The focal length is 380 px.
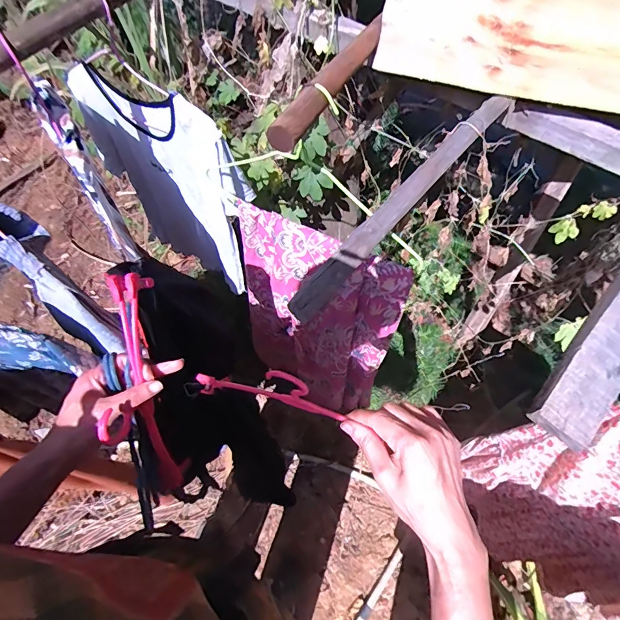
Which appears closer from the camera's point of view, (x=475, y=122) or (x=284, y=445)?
(x=475, y=122)

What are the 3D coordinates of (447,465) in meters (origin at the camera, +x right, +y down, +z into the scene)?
(0.105, 0.119, 0.295)

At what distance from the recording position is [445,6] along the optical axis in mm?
583

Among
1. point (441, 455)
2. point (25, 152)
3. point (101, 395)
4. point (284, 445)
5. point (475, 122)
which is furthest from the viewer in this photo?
point (25, 152)

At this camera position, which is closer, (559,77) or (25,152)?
(559,77)

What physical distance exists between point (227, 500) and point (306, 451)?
0.983ft

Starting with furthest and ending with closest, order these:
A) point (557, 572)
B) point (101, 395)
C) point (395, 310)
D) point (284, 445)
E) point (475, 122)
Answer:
point (284, 445), point (557, 572), point (395, 310), point (475, 122), point (101, 395)

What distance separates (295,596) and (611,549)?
811mm

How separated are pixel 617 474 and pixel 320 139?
0.791 meters

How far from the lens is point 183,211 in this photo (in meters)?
0.957

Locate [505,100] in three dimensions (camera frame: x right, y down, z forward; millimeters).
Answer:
(279, -299, 549)

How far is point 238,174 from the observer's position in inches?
29.23

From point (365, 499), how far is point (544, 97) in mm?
1197

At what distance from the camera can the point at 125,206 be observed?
184.9 centimetres

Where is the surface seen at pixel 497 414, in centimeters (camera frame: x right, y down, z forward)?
(70.8, 39.4, 144.7)

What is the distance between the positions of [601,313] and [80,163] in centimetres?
72.7

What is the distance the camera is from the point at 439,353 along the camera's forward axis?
139.9 cm

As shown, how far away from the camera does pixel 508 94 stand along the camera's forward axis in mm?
541

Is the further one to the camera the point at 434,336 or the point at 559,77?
the point at 434,336

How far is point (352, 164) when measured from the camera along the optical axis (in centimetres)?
107.3

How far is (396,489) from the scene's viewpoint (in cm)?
30.0

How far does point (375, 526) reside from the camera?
1237 mm

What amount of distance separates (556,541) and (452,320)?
2.356ft
